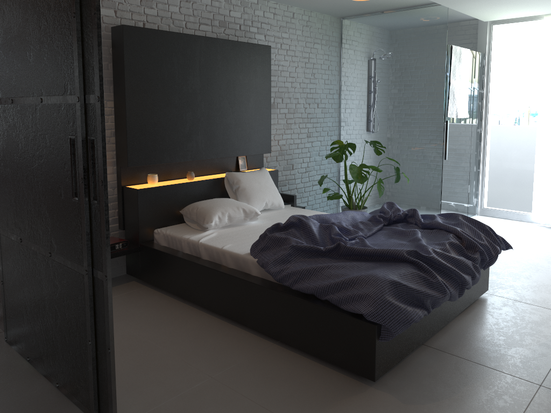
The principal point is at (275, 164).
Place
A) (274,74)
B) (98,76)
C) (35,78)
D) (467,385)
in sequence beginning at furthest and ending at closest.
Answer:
(274,74) > (467,385) > (35,78) > (98,76)

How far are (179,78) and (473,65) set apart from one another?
3704mm

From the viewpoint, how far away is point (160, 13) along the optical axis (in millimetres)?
4103

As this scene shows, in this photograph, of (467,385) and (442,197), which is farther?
(442,197)

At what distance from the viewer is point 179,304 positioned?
3427mm

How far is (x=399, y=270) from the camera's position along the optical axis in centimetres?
259

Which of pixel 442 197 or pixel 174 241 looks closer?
pixel 174 241

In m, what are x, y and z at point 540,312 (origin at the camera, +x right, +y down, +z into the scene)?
(1.83, 1.03, 3.29)

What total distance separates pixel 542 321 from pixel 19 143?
336 cm

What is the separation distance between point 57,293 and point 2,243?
0.73m

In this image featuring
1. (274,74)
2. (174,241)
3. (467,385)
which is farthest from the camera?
(274,74)

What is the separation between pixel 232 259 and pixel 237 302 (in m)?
0.29

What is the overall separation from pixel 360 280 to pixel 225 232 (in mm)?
1466

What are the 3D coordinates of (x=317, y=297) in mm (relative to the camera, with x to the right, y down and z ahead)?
(236, 742, 2650)

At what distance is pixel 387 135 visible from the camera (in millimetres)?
5777

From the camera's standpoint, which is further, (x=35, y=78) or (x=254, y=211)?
(x=254, y=211)

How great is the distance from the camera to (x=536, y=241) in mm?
5039

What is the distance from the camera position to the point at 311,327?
2636 mm

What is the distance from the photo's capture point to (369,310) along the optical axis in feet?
7.76

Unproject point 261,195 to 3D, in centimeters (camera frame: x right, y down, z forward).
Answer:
(-13, 29, 435)

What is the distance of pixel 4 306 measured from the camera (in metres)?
2.82

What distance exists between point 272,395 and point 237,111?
9.28 ft

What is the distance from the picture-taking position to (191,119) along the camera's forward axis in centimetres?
421
